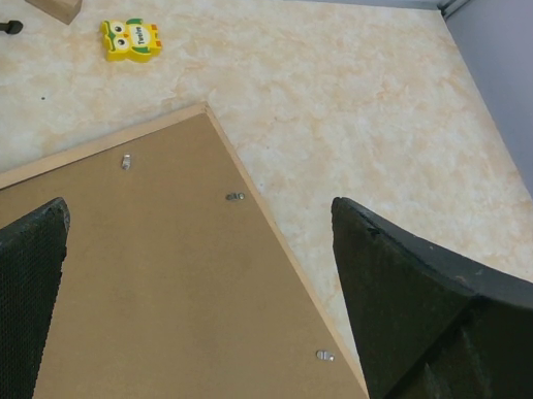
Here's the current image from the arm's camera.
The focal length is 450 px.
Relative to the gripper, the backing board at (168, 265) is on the left.
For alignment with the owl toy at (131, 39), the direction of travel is left.
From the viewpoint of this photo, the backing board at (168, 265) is forty-six centimetres away.
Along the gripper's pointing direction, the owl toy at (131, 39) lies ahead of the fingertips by thirty-eight centimetres.
